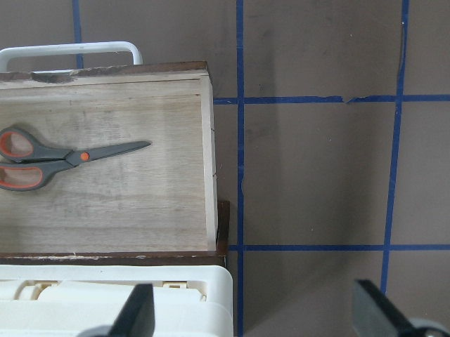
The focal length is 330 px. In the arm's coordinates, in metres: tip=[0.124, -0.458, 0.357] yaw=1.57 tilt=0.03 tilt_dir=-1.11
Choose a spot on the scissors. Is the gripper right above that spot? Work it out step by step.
Scissors: pixel (38, 161)
Where the gripper would land: (241, 179)
Gap right in the image ~ -0.248 m
Gap up in the image ~ 0.045 m
Image right, in the arm's axes = (cos(yaw), sin(yaw)) = (cos(1.57), sin(1.57)) = (0.001, 1.000)
Image up, in the arm's axes = (-sin(yaw), cos(yaw)) = (-1.000, 0.001)
Move = gap right * image right + gap up * image up = -0.248 * (0.001, 1.000) + 0.045 * (-1.000, 0.001) = (-0.045, -0.248) m
Goal = tip + move = (0.124, -0.458) + (-0.045, -0.248) = (0.079, -0.706) m
Distance to move = sqrt((-0.045)**2 + (-0.248)**2) = 0.252 m
Lined up (within 0.02 m)? 0.252 >= 0.02, so no
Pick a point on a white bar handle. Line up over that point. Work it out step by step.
White bar handle: pixel (116, 45)
Where the gripper would land: (241, 179)
Gap right in the image ~ -0.136 m
Gap up in the image ~ 0.173 m
Image right, in the arm's axes = (cos(yaw), sin(yaw)) = (cos(1.57), sin(1.57)) = (0.001, 1.000)
Image up, in the arm's axes = (-sin(yaw), cos(yaw)) = (-1.000, 0.001)
Move = gap right * image right + gap up * image up = -0.136 * (0.001, 1.000) + 0.173 * (-1.000, 0.001) = (-0.173, -0.136) m
Goal = tip + move = (0.124, -0.458) + (-0.173, -0.136) = (-0.049, -0.594) m
Distance to move = sqrt((-0.173)**2 + (-0.136)**2) = 0.220 m
Lined up before the move (within 0.02 m)? 0.220 >= 0.02, so no
